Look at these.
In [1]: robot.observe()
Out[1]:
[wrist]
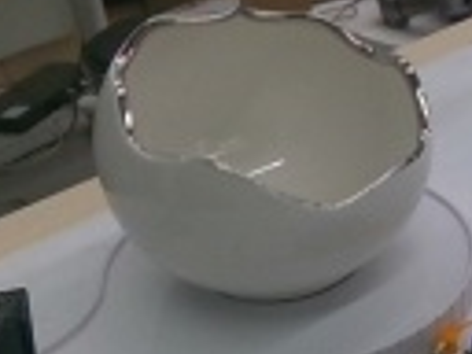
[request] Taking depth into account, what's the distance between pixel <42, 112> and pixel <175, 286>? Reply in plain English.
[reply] About 211 centimeters, straight-line.
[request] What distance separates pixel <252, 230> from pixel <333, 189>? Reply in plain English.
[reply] About 10 centimeters apart.
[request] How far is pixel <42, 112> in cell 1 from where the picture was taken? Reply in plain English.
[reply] The camera is 239 centimeters from pixel <42, 112> in cell 1.
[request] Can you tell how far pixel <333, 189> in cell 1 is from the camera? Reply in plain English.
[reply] 37 centimeters, roughly.
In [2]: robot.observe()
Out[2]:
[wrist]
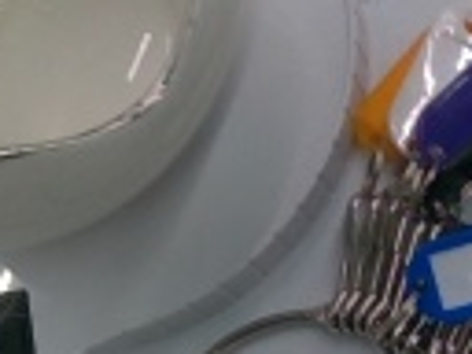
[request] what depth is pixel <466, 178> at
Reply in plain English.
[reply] It's roughly 20 centimeters from the lens.
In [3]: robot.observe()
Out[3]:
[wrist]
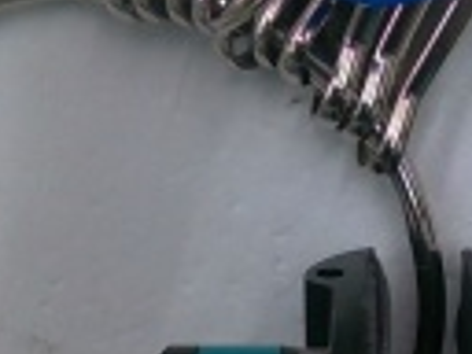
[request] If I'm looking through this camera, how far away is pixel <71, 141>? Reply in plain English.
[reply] About 11 centimeters.
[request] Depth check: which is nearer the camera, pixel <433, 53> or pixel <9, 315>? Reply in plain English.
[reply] Pixel <433, 53>, I think.
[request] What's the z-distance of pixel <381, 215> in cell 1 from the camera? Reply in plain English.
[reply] 30 centimeters from the camera.
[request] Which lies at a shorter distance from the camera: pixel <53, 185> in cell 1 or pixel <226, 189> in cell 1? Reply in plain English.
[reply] It's pixel <226, 189> in cell 1.
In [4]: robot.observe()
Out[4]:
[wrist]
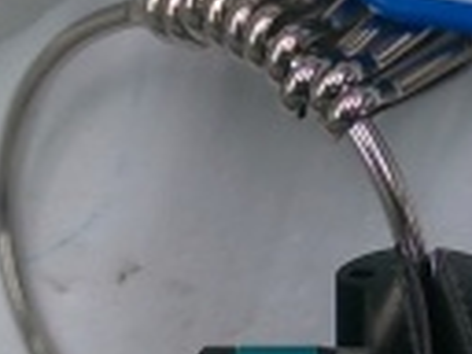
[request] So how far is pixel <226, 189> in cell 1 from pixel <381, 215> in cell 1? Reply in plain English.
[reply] Just about 6 centimeters.
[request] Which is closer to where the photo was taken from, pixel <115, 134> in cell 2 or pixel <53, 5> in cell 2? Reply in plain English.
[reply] Pretty sure it's pixel <115, 134> in cell 2.
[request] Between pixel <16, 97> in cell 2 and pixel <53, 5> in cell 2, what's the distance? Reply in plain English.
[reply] Straight line: 3 centimeters.
